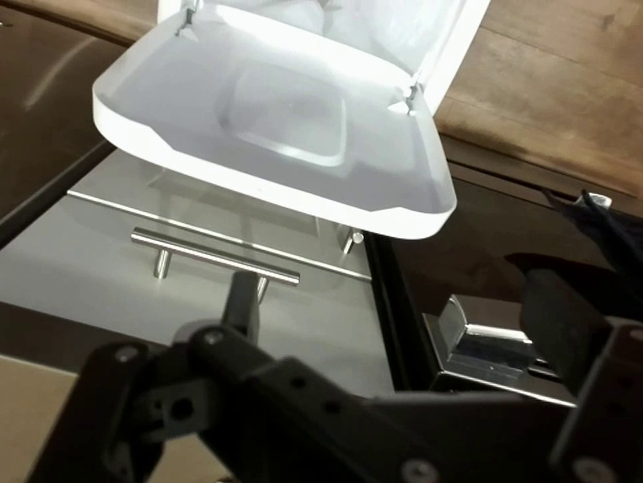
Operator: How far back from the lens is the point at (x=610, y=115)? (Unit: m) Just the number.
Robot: 1.129
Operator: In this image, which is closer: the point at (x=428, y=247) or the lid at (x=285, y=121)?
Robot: lid at (x=285, y=121)
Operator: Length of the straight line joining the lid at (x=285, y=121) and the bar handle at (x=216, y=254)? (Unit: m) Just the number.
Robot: 0.127
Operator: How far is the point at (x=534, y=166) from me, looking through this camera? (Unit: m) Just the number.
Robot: 1.145
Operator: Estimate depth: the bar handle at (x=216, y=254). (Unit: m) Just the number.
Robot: 0.364
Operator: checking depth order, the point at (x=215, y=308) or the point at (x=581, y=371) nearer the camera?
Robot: point at (x=581, y=371)
